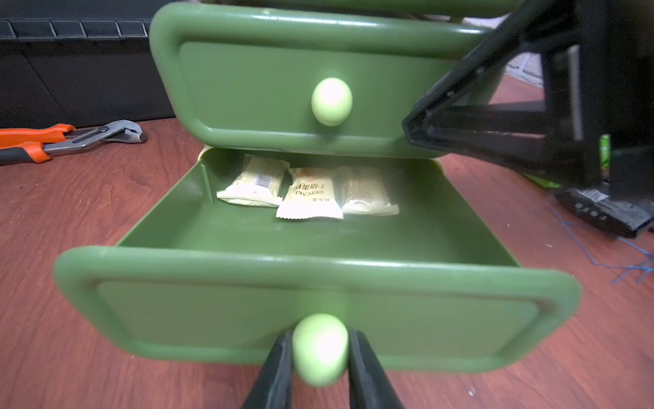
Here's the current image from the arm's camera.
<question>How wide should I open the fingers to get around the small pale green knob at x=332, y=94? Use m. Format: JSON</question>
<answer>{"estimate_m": 0.02}</answer>
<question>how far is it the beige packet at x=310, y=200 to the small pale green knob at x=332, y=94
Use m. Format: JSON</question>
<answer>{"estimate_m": 0.09}</answer>
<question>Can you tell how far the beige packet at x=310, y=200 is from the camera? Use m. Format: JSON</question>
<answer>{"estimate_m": 0.19}</answer>
